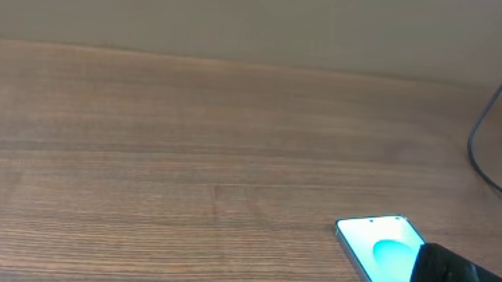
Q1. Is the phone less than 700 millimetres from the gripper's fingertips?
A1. yep

